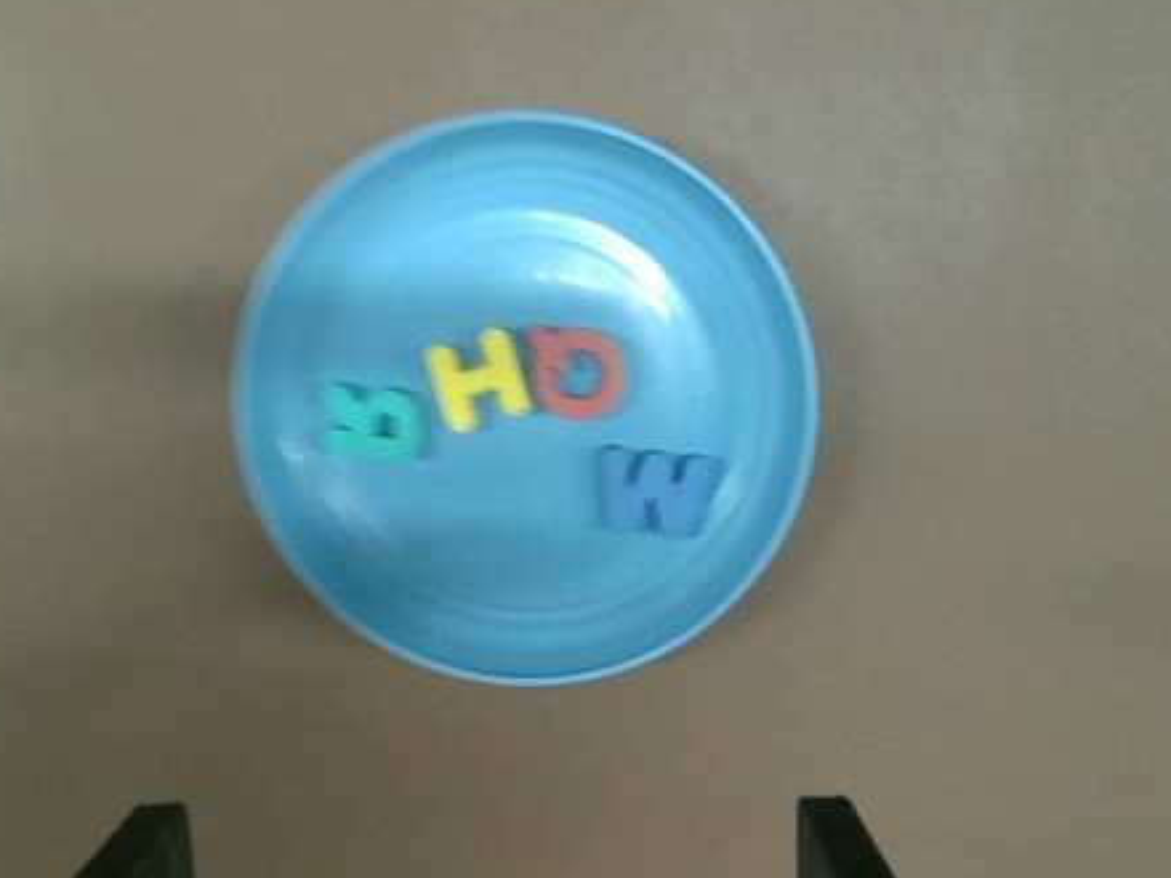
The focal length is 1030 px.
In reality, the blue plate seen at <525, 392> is 197 mm wide.
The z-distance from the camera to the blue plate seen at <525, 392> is 365 mm.
